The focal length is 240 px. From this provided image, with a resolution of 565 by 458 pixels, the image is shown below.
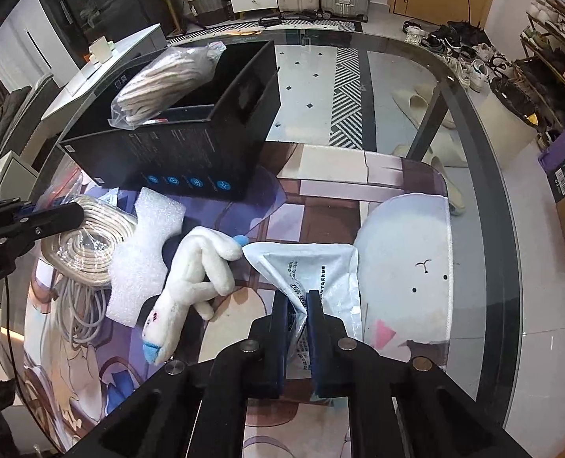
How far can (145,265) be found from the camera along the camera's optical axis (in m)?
0.134

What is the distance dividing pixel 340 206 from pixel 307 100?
0.781m

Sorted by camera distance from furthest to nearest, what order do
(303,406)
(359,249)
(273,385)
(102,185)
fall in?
(102,185) → (359,249) → (303,406) → (273,385)

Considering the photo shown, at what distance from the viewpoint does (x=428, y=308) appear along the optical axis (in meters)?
0.127

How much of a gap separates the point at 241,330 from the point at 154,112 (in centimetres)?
13.6

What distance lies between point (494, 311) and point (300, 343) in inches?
6.35

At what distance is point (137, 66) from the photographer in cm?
17.6

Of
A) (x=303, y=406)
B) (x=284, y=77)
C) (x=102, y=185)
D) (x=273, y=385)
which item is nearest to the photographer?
(x=273, y=385)

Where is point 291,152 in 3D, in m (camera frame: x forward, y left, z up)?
(0.182, -0.006, 0.059)

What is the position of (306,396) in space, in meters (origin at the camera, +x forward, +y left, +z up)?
(0.116, -0.013, -0.098)

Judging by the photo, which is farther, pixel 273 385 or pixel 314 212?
pixel 314 212

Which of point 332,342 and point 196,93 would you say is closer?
point 332,342

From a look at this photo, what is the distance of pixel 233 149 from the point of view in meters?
0.136

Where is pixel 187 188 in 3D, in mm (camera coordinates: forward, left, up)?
(165, 69, 30)

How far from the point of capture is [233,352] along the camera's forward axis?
0.072 metres

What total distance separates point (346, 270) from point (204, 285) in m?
0.082

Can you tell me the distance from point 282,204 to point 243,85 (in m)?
0.083

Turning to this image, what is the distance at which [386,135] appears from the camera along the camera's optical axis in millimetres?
698

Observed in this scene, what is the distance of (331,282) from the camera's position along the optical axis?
129 mm

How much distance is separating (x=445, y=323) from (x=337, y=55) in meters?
1.210

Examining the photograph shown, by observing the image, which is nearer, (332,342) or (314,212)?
(332,342)

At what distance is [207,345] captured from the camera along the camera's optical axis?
5.26 inches

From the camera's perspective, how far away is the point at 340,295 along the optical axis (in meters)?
0.128
